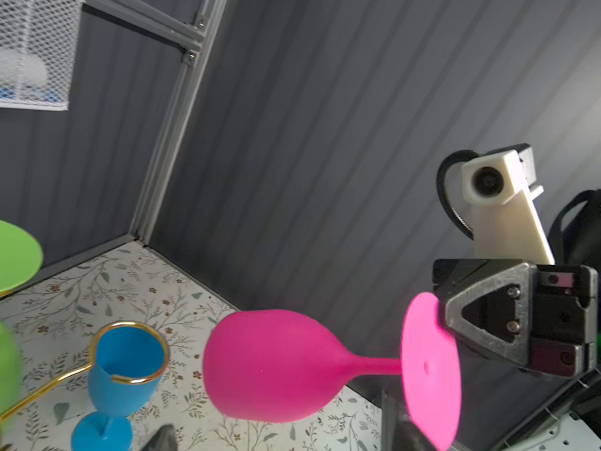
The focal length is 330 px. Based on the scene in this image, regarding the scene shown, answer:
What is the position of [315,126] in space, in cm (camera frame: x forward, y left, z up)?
(70.3, -2.9, 18.7)

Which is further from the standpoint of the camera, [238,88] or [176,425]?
[238,88]

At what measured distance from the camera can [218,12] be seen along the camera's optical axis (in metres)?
0.692

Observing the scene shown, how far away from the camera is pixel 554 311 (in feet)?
0.735

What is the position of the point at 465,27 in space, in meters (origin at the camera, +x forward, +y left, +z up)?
(0.606, -0.280, 0.313)

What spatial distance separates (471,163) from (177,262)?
2.569 feet

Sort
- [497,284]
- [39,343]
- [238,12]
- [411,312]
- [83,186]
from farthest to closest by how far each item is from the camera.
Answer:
[238,12], [83,186], [39,343], [497,284], [411,312]

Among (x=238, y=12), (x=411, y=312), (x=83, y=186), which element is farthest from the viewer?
(x=238, y=12)

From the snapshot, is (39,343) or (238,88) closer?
(39,343)

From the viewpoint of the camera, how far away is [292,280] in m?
0.798

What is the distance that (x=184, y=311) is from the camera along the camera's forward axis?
2.263 feet

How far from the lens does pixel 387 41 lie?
639 mm

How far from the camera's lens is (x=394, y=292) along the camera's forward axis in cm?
74.2

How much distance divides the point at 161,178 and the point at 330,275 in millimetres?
467

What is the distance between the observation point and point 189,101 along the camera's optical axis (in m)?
0.748

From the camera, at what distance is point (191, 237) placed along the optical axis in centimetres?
84.3

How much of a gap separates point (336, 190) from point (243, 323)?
0.506m

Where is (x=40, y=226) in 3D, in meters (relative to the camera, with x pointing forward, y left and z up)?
(0.572, 0.465, -0.003)

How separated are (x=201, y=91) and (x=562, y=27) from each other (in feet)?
2.175

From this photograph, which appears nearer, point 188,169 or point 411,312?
point 411,312

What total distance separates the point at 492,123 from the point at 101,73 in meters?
0.676

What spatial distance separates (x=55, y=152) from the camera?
1.737 ft

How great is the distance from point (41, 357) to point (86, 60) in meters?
0.424
